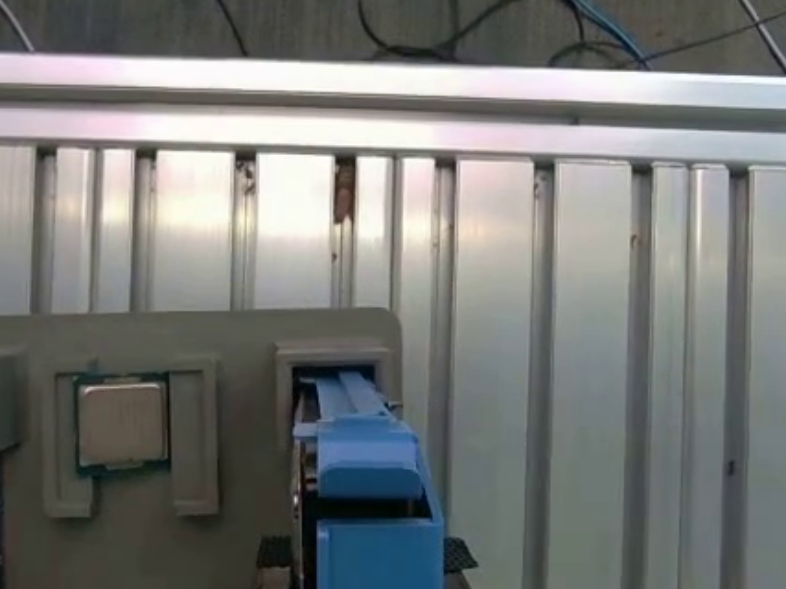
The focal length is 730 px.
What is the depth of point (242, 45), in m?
1.147
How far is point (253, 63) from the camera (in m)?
0.292
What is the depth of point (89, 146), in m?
0.294
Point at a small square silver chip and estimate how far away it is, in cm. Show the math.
Position in the image: (120, 411)
Opposite edges: (122, 380), (122, 468)
Apparent size = 468 − 380 = 88 px
True size ≈ 3.3 cm
Distance = focal length × true size / apparent size = 730 × 3.3 / 88 = 27.4 cm
